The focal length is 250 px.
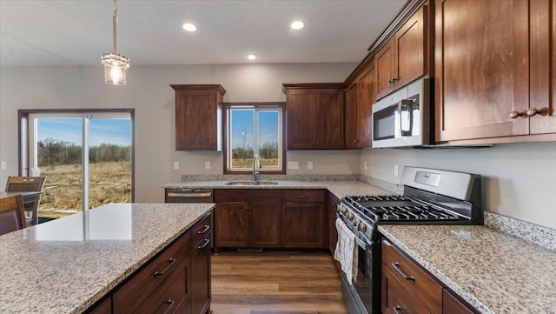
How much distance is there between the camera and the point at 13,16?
256 centimetres

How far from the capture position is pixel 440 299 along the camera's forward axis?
928mm

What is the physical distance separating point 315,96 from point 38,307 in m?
3.32

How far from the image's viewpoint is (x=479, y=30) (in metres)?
1.12

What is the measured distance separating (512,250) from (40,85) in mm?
5776

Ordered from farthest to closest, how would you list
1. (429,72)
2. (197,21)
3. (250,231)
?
(250,231)
(197,21)
(429,72)

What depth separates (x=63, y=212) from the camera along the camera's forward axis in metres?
4.14

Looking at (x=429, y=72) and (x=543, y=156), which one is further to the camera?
(x=429, y=72)

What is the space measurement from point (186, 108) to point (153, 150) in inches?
37.6

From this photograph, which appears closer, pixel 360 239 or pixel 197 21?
pixel 360 239

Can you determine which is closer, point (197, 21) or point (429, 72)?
point (429, 72)

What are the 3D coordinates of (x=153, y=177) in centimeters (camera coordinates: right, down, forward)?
(-195, 31, 394)

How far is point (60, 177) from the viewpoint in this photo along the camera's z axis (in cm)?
411

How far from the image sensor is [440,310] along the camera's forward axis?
0.93m

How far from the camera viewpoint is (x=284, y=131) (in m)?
3.93

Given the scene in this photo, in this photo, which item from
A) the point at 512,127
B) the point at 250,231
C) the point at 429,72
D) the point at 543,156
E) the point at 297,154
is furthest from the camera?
the point at 297,154

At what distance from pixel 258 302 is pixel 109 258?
161 cm

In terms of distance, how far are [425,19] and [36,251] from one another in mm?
2283

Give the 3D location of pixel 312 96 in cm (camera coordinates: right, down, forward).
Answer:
(48, -84, 352)

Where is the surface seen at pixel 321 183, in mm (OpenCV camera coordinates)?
(617, 374, 3621)

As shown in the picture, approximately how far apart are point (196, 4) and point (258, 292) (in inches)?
108

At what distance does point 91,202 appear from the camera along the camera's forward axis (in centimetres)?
412

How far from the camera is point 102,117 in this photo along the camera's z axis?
4.03 meters
